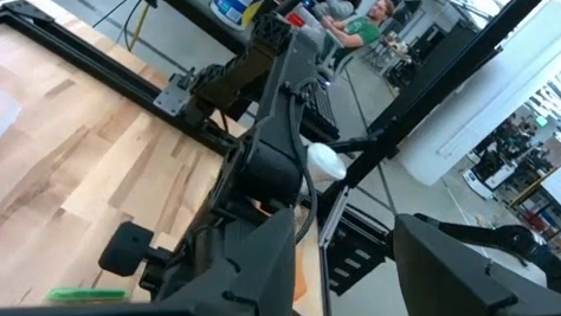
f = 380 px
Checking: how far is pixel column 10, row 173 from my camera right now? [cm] ~46.6 cm.
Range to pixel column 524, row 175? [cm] ~430.9 cm.
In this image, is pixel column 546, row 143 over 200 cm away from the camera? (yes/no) Yes.
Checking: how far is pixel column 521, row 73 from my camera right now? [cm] ~324.6 cm.
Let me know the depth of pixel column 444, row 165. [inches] ~149.7 in.
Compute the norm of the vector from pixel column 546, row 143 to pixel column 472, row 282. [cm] ~513.7 cm.
